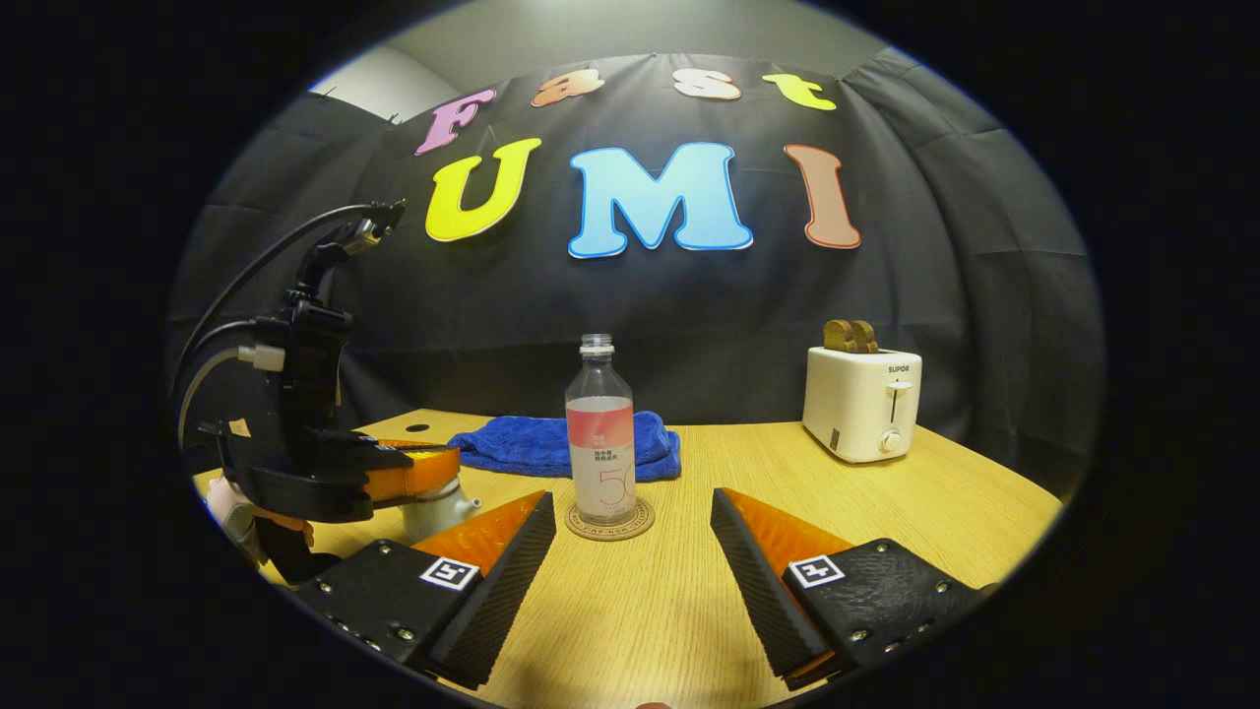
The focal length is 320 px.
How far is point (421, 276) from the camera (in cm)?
64.2
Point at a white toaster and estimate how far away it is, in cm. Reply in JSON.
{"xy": [859, 385], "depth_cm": 29.3}
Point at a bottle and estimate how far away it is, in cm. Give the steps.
Location: (597, 395)
Edge pixels: (568, 431), (632, 428)
Span in the image = sqrt((632 - 568)^2 + (431 - 428)^2) = 64 px
Actual span ≈ 5.0 cm
Distance = focal length * actual span / span in the image = 320 * 5.0 / 64 = 25.0 cm
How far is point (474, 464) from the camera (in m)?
0.370
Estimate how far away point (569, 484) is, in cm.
33.7
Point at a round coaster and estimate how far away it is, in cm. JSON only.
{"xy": [632, 528], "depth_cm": 24.3}
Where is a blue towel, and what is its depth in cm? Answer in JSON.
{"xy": [518, 444], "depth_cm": 40.1}
